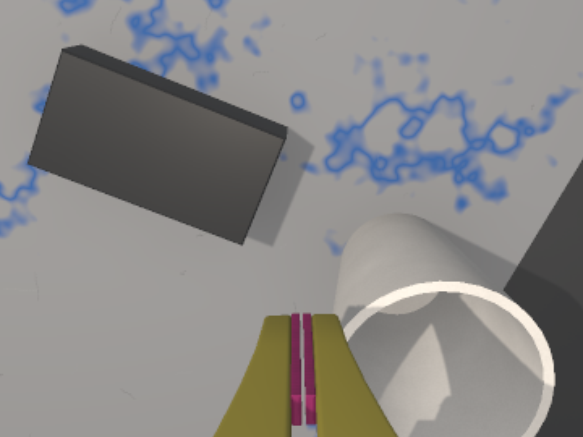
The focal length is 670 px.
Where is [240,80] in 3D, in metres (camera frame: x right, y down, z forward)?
(-0.019, -0.053, 0.252)

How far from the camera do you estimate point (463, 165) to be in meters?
0.261

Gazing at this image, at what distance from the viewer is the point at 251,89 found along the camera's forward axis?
0.829ft

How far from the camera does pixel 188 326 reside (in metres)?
0.285

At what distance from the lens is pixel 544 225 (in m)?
0.269

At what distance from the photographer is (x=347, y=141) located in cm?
25.8

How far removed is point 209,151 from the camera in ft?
0.779

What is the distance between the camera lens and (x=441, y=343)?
0.824ft

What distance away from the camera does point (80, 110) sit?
23.4 cm

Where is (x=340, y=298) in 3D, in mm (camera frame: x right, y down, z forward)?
(16, 25, 214)
